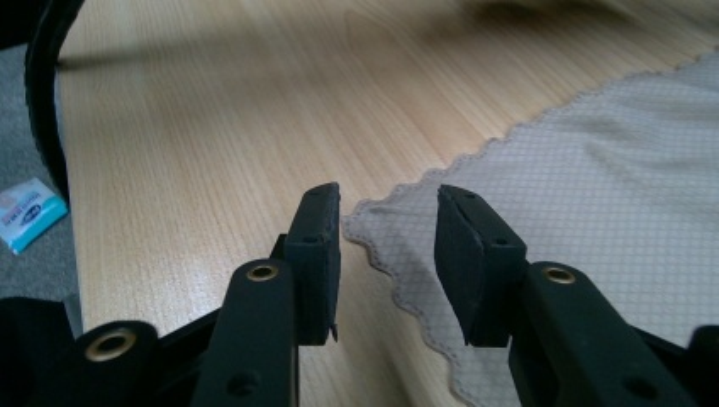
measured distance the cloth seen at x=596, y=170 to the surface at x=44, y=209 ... 103.8 cm
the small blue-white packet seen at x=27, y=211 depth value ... 81.2 cm
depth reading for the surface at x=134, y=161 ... 14.1 cm
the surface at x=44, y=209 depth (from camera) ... 81.3 cm
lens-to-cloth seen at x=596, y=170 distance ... 13.7 cm
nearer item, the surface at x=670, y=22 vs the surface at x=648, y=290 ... The surface at x=648, y=290
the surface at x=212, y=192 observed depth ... 13.4 cm
